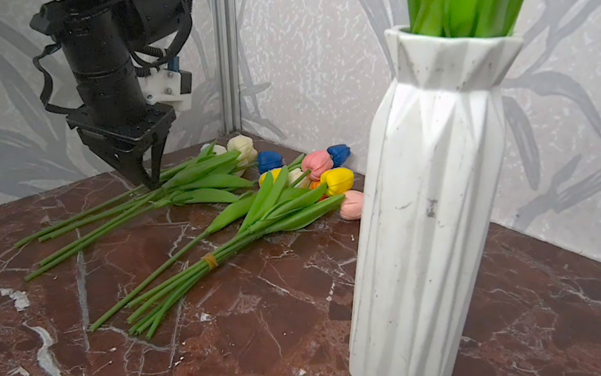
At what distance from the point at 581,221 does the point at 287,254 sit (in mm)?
373

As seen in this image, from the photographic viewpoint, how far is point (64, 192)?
0.588 meters

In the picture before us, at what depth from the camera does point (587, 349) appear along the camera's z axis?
1.122 ft

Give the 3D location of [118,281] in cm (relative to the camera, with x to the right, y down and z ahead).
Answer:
(-18.9, 9.3, 41.9)

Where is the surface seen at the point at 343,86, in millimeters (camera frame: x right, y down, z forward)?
(74, -157, 693)

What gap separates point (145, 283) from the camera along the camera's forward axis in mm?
411

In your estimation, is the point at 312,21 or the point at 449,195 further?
the point at 312,21

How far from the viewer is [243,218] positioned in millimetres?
531

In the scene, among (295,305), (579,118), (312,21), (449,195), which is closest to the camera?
(449,195)

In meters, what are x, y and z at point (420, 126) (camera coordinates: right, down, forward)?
(0.064, -0.030, 0.214)

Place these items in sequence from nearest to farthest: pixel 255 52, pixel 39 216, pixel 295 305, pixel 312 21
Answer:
pixel 295 305
pixel 39 216
pixel 312 21
pixel 255 52

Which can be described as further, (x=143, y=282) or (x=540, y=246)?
(x=540, y=246)

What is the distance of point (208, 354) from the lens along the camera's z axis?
336 mm

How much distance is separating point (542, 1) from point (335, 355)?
43.8cm

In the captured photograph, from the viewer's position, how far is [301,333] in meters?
0.357

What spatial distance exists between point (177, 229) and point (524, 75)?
46.9cm

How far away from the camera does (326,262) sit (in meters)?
0.450

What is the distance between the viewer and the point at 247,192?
568 mm

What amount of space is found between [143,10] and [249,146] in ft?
0.794

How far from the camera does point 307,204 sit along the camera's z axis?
50.5cm

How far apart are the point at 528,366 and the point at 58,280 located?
456 mm

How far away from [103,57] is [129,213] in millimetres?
195

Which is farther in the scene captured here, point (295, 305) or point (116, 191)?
point (116, 191)
